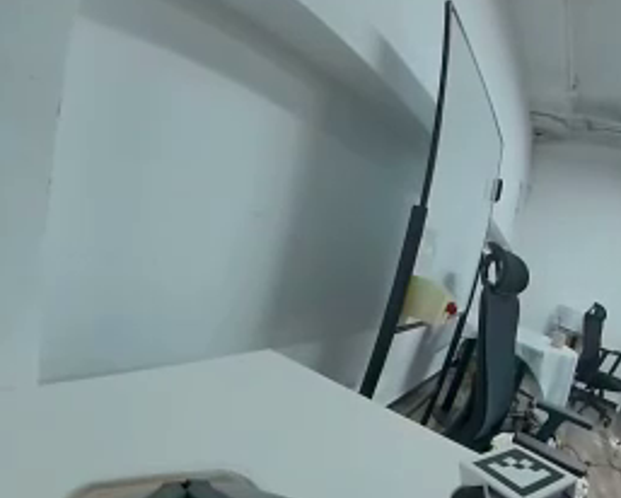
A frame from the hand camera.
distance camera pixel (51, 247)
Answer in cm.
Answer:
Its depth is about 49.8cm.
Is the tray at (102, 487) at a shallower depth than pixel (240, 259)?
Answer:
yes
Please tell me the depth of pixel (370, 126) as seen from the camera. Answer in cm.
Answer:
That's 129.6cm.
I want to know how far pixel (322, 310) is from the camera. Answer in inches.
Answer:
Estimated at 50.7in.
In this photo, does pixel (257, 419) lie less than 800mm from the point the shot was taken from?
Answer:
yes
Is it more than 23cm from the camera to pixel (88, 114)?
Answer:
yes
